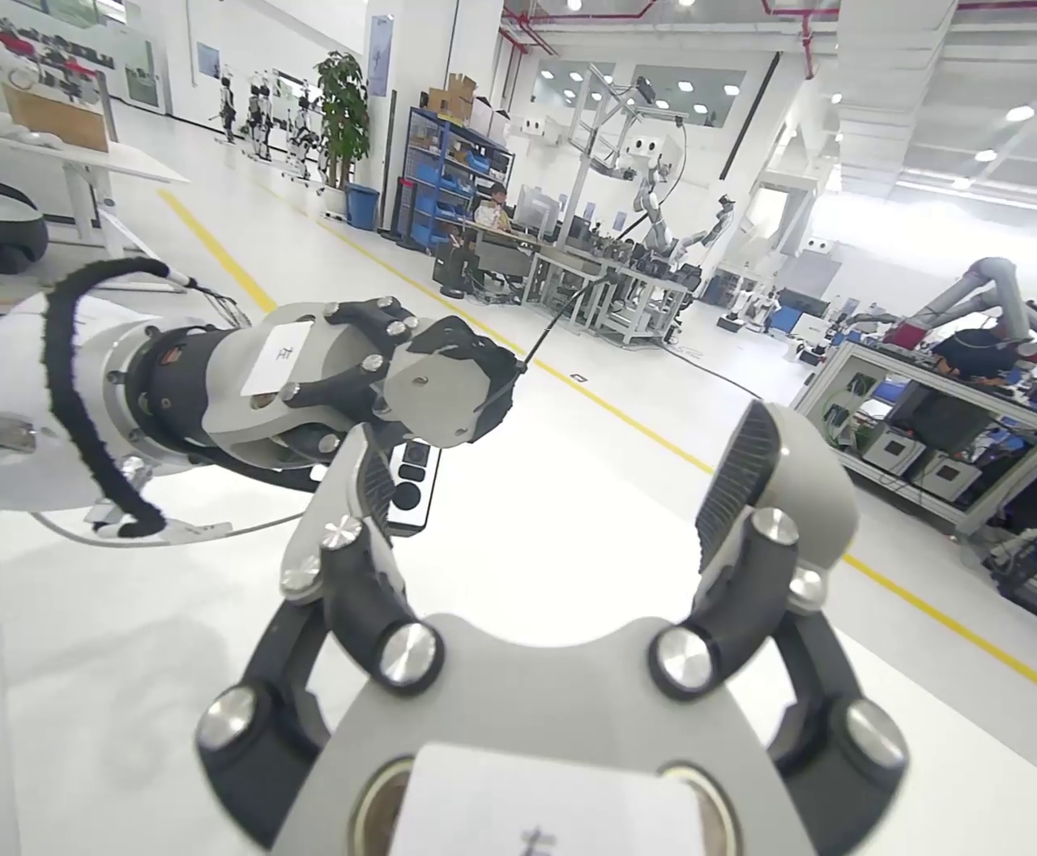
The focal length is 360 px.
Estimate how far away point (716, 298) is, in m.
6.264
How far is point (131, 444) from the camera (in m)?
0.156
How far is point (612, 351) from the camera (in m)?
3.850
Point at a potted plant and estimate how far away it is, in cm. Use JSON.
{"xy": [343, 93], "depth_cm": 413.9}
